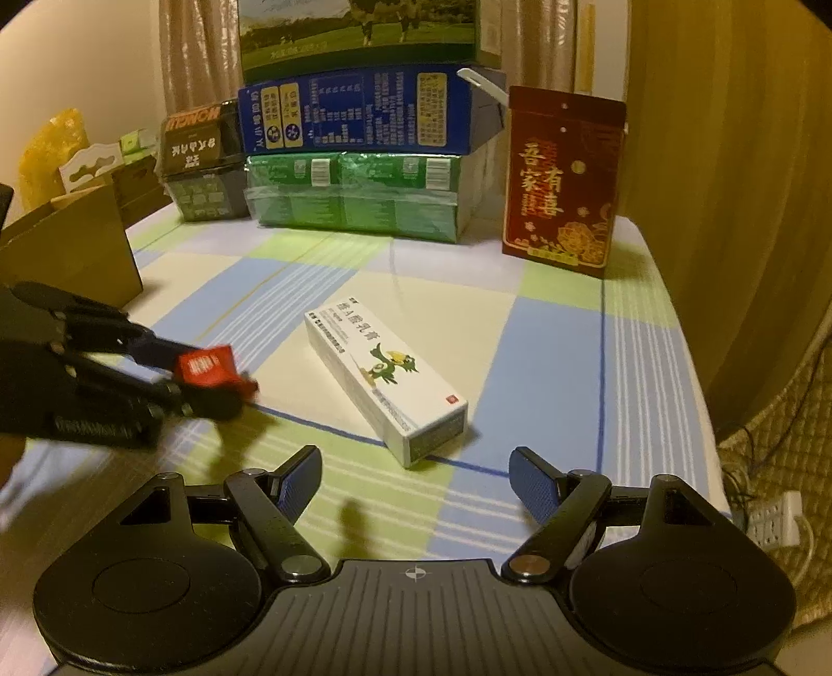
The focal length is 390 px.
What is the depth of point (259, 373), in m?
0.248
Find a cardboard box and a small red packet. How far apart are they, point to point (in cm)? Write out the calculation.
Cardboard box: pixel (403, 398), depth ≈ 19.3 cm
Small red packet: pixel (209, 367), depth ≈ 19.9 cm
Offset across the image ≈ 11.2 cm
Depth offset = 19.9 - 19.3 = 0.6 cm
Distance = √(offset across the image² + depth offset²) = √(11.2² + 0.6²) = 11.2 cm
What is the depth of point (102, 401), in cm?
11.2
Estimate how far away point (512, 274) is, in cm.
34.1
